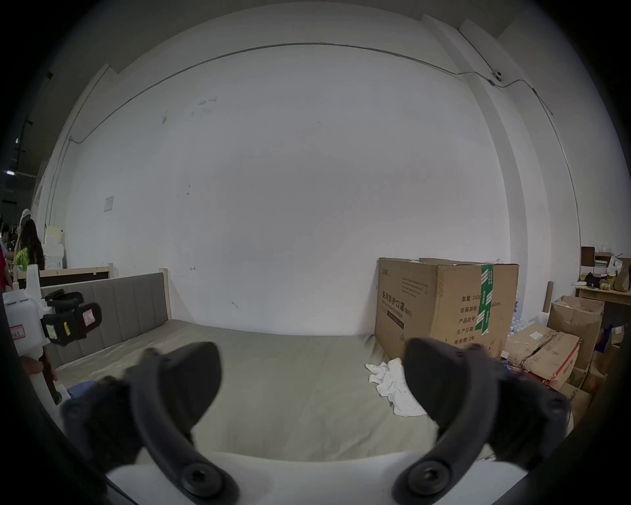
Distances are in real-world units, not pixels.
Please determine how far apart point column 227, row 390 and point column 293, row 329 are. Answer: 0.631 meters
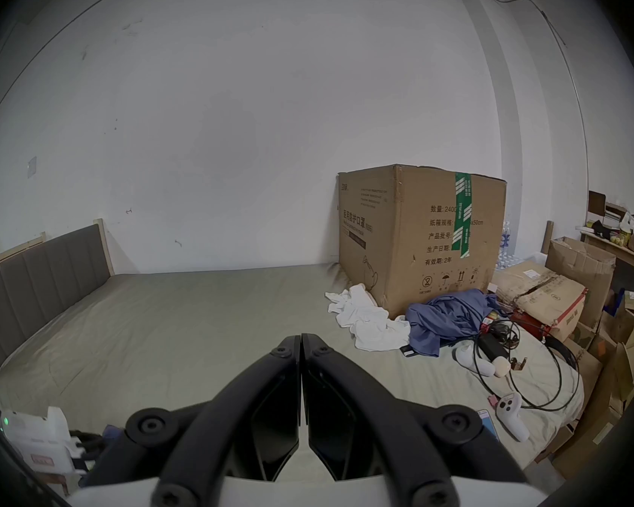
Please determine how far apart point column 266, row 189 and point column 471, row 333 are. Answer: 1.073 meters
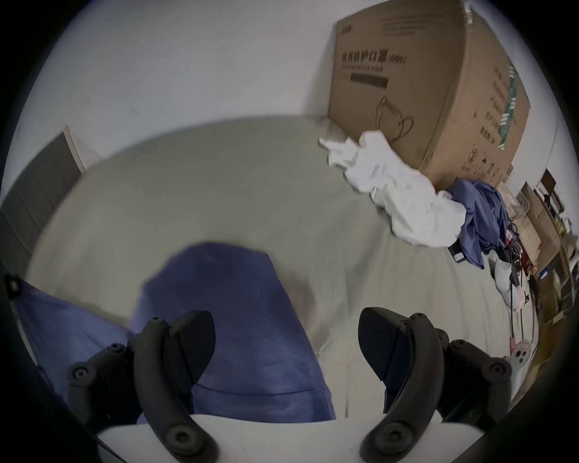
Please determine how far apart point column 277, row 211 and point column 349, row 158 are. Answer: 0.203 meters
